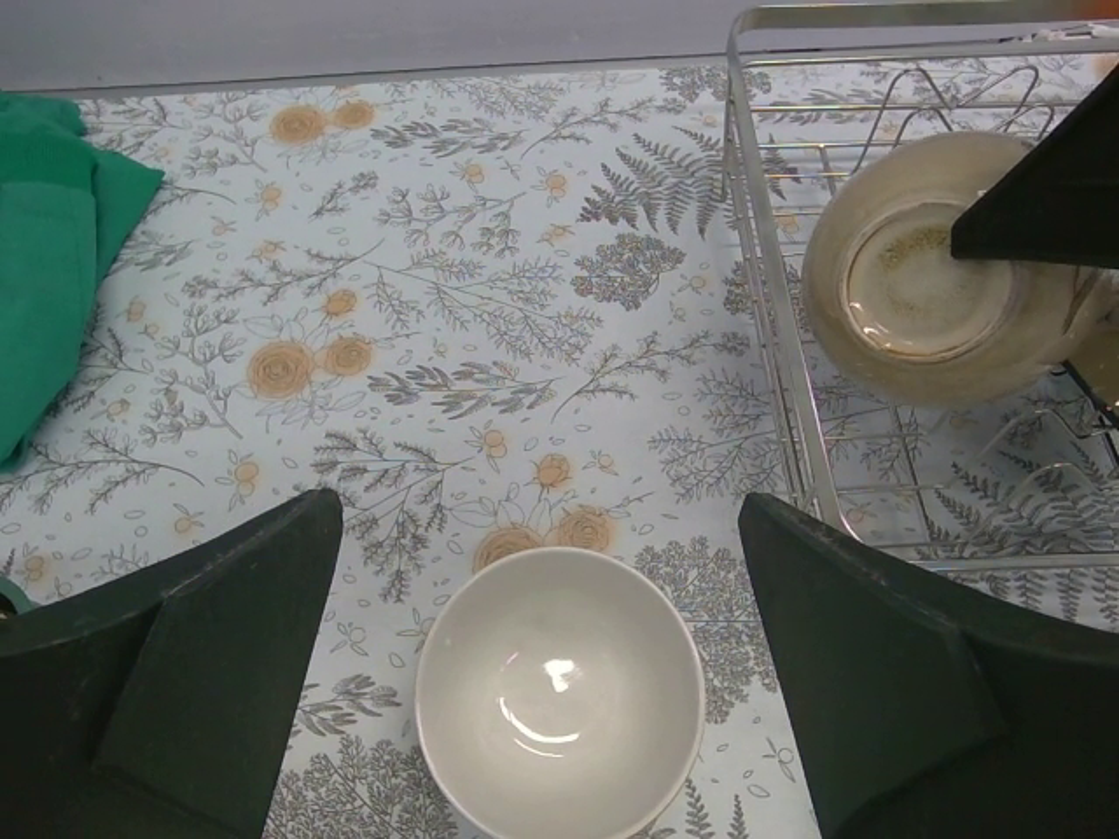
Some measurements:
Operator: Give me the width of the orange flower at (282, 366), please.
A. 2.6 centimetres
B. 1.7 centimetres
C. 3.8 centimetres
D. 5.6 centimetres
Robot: C. 3.8 centimetres
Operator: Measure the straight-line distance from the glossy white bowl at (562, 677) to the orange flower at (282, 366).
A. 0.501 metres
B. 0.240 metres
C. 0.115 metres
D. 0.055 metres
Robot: B. 0.240 metres
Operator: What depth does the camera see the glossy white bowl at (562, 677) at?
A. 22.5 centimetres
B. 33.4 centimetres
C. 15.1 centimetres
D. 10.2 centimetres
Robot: B. 33.4 centimetres
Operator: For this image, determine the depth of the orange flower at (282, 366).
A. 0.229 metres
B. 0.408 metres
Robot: B. 0.408 metres
